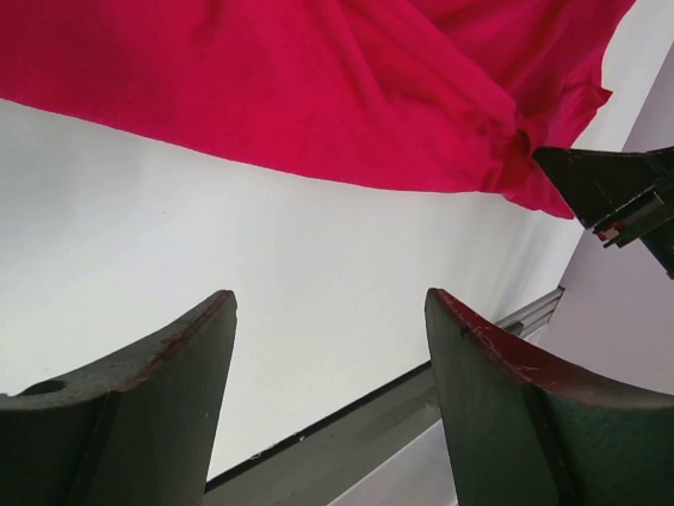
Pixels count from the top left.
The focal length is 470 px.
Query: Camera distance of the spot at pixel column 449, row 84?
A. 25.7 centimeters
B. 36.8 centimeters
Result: A.
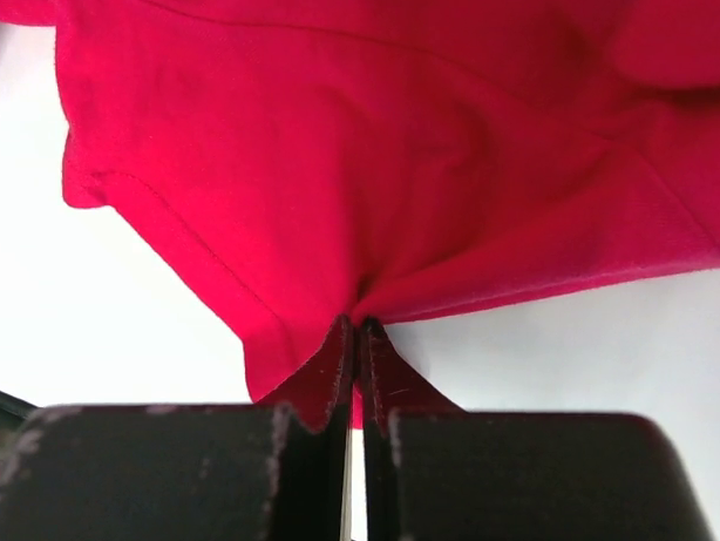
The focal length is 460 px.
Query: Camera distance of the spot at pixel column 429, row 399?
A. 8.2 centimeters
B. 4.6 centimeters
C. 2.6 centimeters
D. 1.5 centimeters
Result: A.
